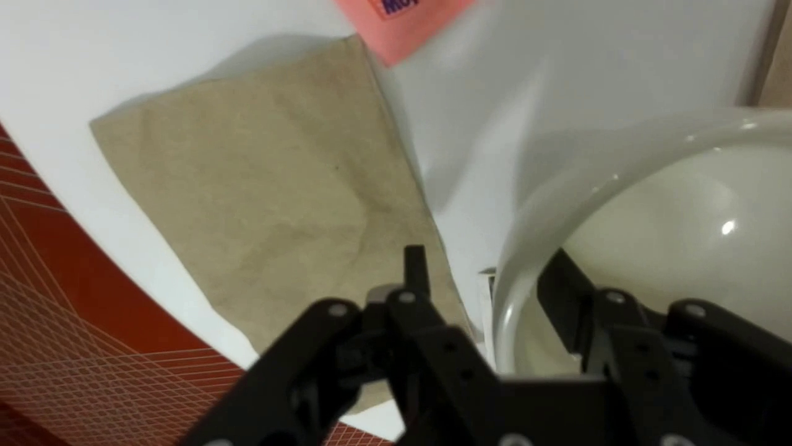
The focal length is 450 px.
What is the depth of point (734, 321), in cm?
11.3
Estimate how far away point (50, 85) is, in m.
0.143
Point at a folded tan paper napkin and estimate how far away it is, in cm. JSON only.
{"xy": [266, 185], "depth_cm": 17.4}
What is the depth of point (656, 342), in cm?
9.9
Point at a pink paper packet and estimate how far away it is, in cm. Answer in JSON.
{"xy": [406, 25], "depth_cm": 14.6}
